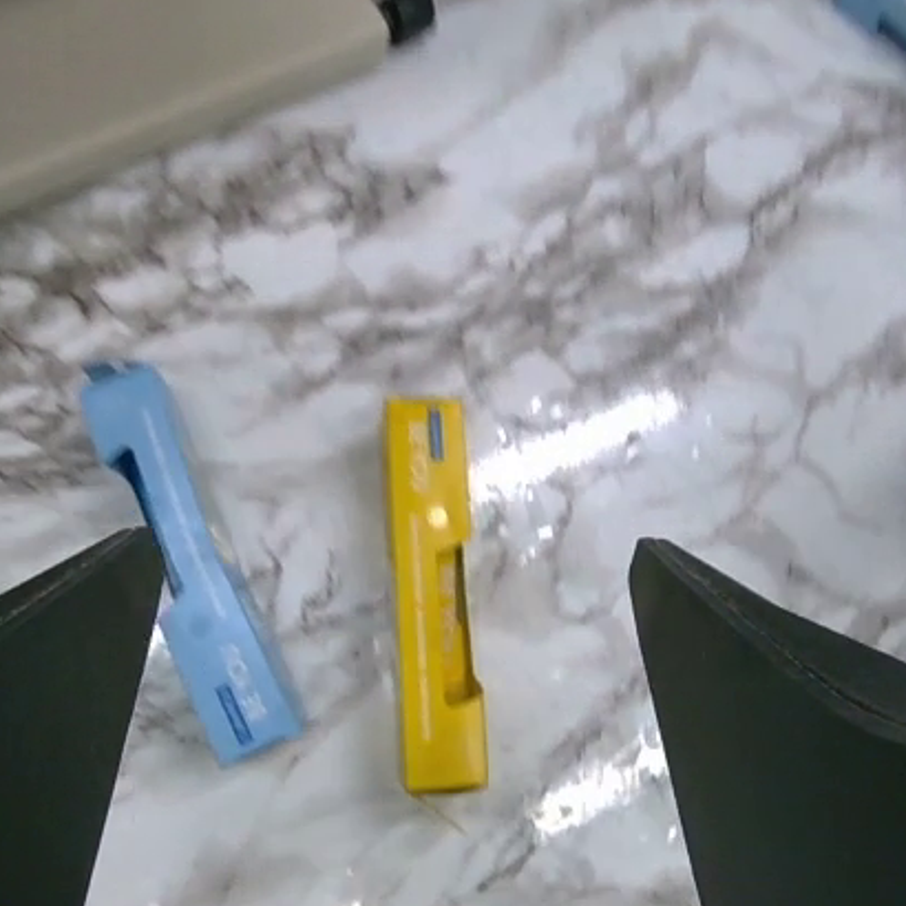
> In the photo, is the yellow carton near (x=429, y=504) further right or further left than the light blue carton near (x=233, y=672)?
Right
> To be placed on the yellow carton near (x=429, y=504), does the light blue carton near (x=233, y=672) have to go down or up in the frame?
Up
